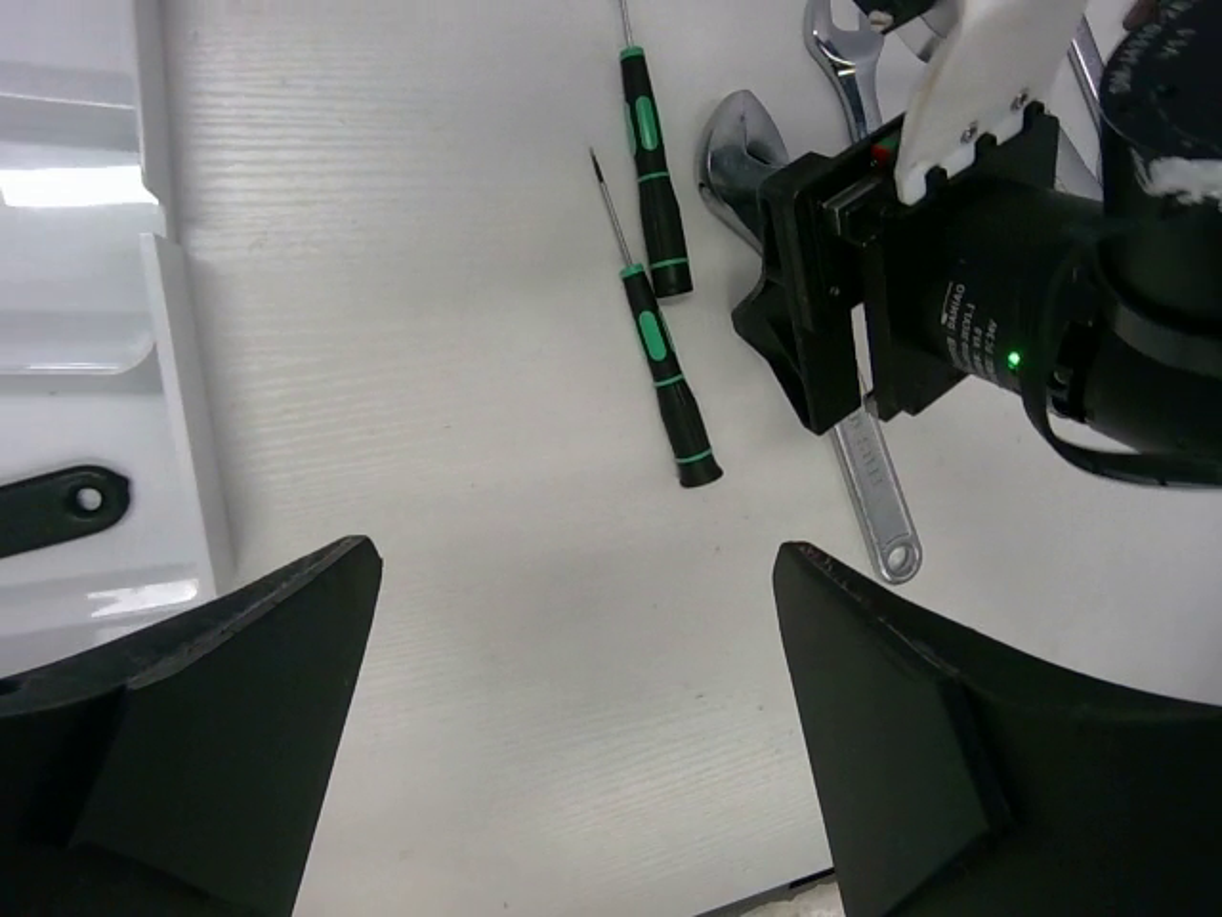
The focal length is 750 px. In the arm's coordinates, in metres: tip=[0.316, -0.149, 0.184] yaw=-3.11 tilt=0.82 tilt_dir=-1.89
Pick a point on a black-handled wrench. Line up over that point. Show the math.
Black-handled wrench: at (58, 514)
Going straight down, the gripper lands at: (452, 464)
Offset right in the picture ≈ -0.135 m
Offset up in the picture ≈ -0.012 m
Picture right, in the arm's axes = (cos(yaw), sin(yaw)) = (cos(-3.11), sin(-3.11)) = (-1.000, -0.032)
Picture up, in the arm's axes = (-sin(yaw), cos(yaw)) = (0.032, -1.000)
Move = offset right × picture right + offset up × picture up = -0.135 × (-1.000, -0.032) + (-0.012) × (0.032, -1.000) = (0.135, 0.016) m
Target = tip + move = (0.316, -0.149) + (0.135, 0.016) = (0.451, -0.133) m
Distance to move = √(0.135² + 0.016²) = 0.136 m
Lined up before the move (within 0.02 m)? 0.136 ≥ 0.02, so no
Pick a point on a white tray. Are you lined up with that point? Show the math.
White tray: at (161, 325)
Going straight down, the gripper lands at: (452, 464)
Offset right in the picture ≈ -0.093 m
Offset up in the picture ≈ 0.051 m
Picture right, in the arm's axes = (cos(yaw), sin(yaw)) = (cos(-3.11), sin(-3.11)) = (-1.000, -0.032)
Picture up, in the arm's axes = (-sin(yaw), cos(yaw)) = (0.032, -1.000)
Move = offset right × picture right + offset up × picture up = -0.093 × (-1.000, -0.032) + 0.051 × (0.032, -1.000) = (0.095, -0.048) m
Target = tip + move = (0.316, -0.149) + (0.095, -0.048) = (0.411, -0.197) m
Distance to move = √(0.095² + (-0.048)²) = 0.106 m
Lined up (within 0.02 m)? 0.106 ≥ 0.02, so no
